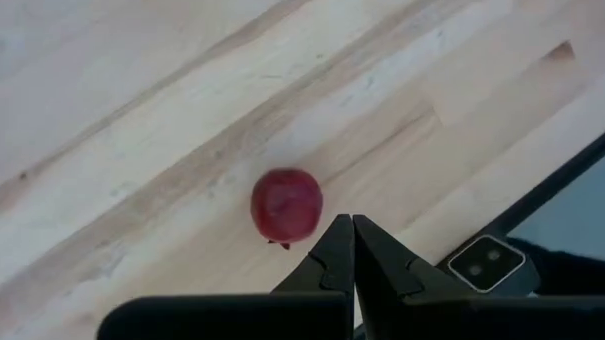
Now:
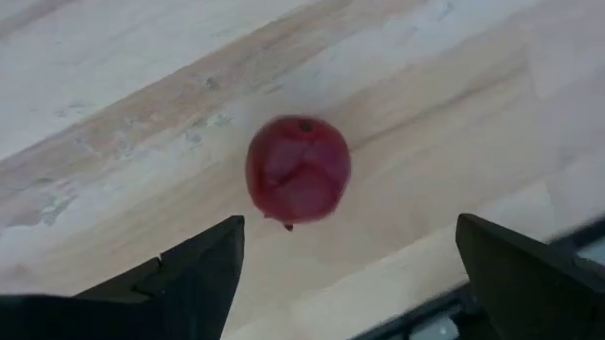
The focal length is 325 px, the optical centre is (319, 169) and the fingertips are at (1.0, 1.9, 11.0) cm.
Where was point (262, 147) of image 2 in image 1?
[261, 192]
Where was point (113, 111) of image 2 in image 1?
[152, 184]
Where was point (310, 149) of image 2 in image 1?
[293, 189]
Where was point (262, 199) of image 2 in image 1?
[265, 229]
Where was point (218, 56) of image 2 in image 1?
[221, 135]
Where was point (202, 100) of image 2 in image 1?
[213, 167]
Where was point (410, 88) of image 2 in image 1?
[356, 136]
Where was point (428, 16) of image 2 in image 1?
[359, 87]
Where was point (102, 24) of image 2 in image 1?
[141, 127]
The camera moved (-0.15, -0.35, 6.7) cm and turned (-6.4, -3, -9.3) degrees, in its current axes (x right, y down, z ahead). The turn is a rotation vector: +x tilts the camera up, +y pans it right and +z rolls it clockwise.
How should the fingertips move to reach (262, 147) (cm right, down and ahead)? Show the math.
Same point in image 1: (261, 192)
Lens distortion: small
Without the rotation = (261, 192) rotated by (6.4, 3, 9.3) degrees = (278, 148)
Shift in x = 278 - 262 = 16 px
Pixels from centre = 278 - 319 = -41 px
Depth = (focal length · move right - pixels from centre · move ahead) / shift = (325 · (-0.15) - (-41) · 6.7) / 16 = (-48.75 - (-274.7)) / 16 = 225.95 / 16 = 14.1 cm
Right of the camera = (x - centre x) · depth / focal length = (262 - 319) · 14.1 / 325 = -2.5 cm
Down from the camera = (y - centre y) · depth / focal length = (147 - 169) · 14.1 / 325 = -1.0 cm
Offset = (right, down, depth) - fingertips = (-2.5, -1.0, 14.1) - (1.0, 1.9, 11.0) = (-3.5, -2.9, 3.1) cm
Between the fingers? no
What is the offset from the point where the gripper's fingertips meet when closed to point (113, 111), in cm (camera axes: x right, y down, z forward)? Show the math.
Same point in image 1: (152, 184)
Lens distortion: small
Without the rotation = (152, 184) rotated by (6.4, 3, 9.3) degrees = (175, 123)
Shift in x = 175 - 113 = 62 px
Pixels from centre = 175 - 319 = -144 px
Depth = (focal length · move right - pixels from centre · move ahead) / shift = (325 · (-0.15) - (-144) · 6.7) / 62 = (-48.75 - (-964.8)) / 62 = 916.05 / 62 = 14.8 cm
Right of the camera = (x - centre x) · depth / focal length = (113 - 319) · 14.8 / 325 = -9.4 cm
Down from the camera = (y - centre y) · depth / focal length = (111 - 169) · 14.8 / 325 = -2.6 cm
Offset = (right, down, depth) - fingertips = (-9.4, -2.6, 14.8) - (1.0, 1.9, 11.0) = (-10.4, -4.5, 3.8) cm
Between the fingers? no
